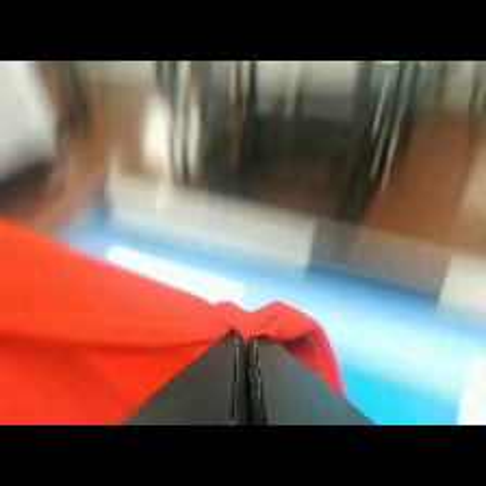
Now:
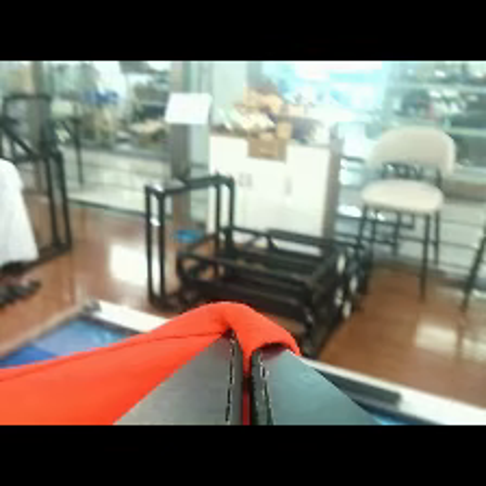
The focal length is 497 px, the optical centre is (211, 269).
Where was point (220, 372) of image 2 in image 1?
on the gripper
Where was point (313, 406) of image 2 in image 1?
on the gripper
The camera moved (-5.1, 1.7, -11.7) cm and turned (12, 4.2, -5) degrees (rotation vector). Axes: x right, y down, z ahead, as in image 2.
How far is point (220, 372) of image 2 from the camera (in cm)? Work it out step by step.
In image 1: it moves with the camera, so can't triangulate
Depth by eye ≈ 12.7 cm
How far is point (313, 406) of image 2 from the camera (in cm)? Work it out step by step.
In image 1: it moves with the camera, so can't triangulate
Depth by eye ≈ 10.6 cm
